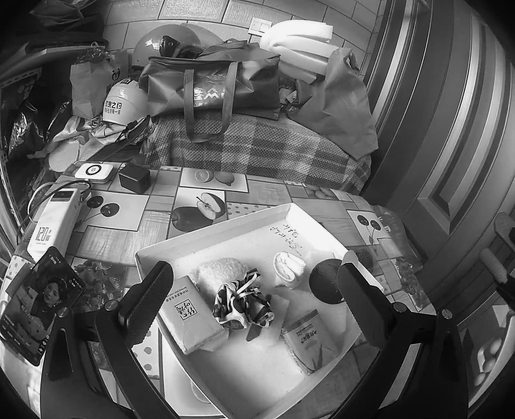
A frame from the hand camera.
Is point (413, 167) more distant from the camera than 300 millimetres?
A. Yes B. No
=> A
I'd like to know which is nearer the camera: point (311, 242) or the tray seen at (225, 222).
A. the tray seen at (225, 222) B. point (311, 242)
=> A
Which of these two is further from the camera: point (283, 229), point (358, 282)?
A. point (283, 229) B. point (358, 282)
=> A
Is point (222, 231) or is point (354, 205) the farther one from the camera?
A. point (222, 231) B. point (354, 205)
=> B
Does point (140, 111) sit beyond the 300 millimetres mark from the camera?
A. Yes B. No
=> A
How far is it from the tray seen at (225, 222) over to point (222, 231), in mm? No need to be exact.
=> 16 millimetres
